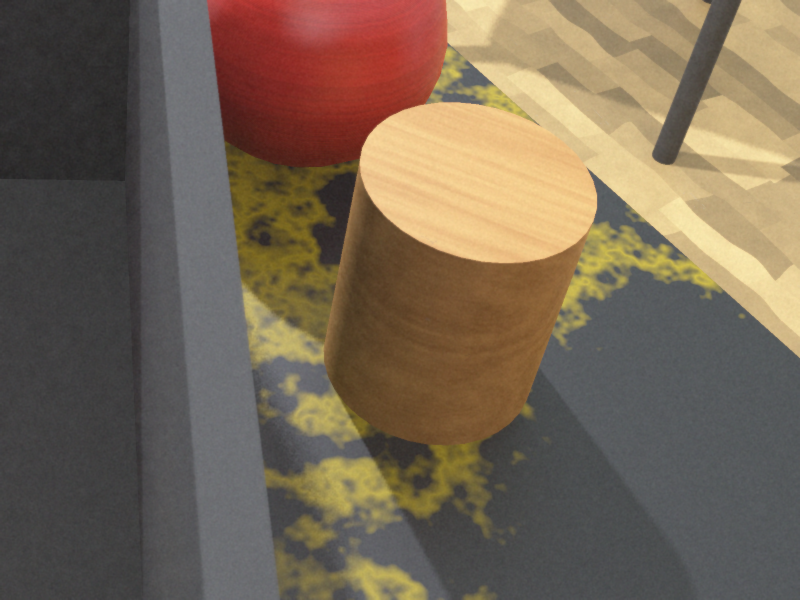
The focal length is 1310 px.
Compare the depth of point (251,465) and point (452,402); which is closer to the camera? Reply in plain English. Answer: Point (251,465) is closer to the camera.
Find the depth of the cylinder seen at (454,269). Reply in plain English. Answer: Looks like 26.5 cm.
Tell me if point (457,240) is nearer to the camera than 11 cm. Answer: nope
Camera-wise, point (119,528) or point (204,161), which is closer? Reply in plain English. Answer: Point (204,161) is nearer.
So how far away from us is point (527,298) in this picture? Reply in plain English. Answer: Roughly 27.4 cm from the viewpoint.
Can you estimate how far the cylinder seen at (454,269) is from point (452,402)? Reply in plain English. Answer: That's roughly 4.1 cm.
what is distance of point (1,499) to the camera
Reply in plain English. Answer: That's 27.2 cm.
